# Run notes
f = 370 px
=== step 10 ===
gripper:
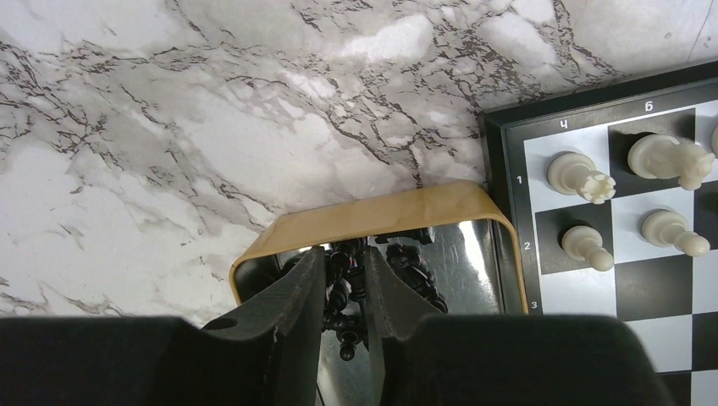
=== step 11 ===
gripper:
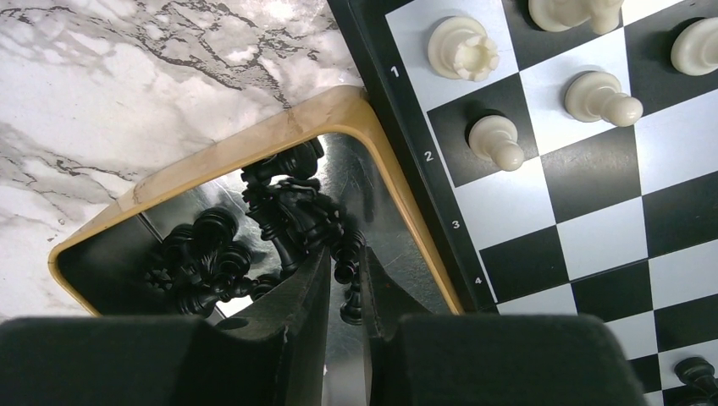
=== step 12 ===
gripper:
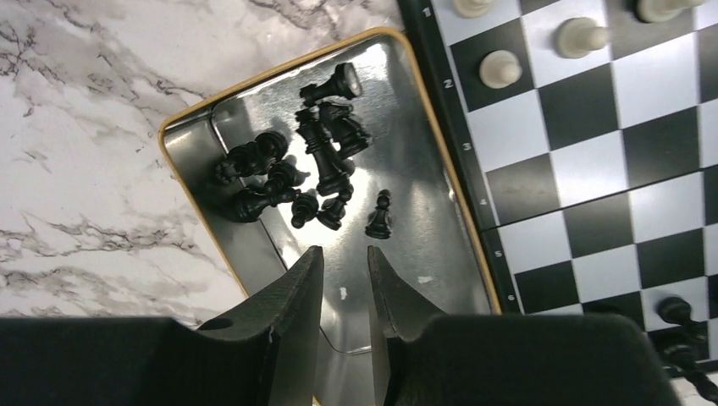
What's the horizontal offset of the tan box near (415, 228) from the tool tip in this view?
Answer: 39 millimetres right
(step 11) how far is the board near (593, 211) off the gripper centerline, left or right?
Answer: 97 millimetres right
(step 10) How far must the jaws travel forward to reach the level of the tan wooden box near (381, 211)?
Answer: around 19 millimetres
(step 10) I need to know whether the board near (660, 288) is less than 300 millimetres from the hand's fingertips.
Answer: yes
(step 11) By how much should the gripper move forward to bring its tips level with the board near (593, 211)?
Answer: around 7 millimetres
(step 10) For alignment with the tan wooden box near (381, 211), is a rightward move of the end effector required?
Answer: yes
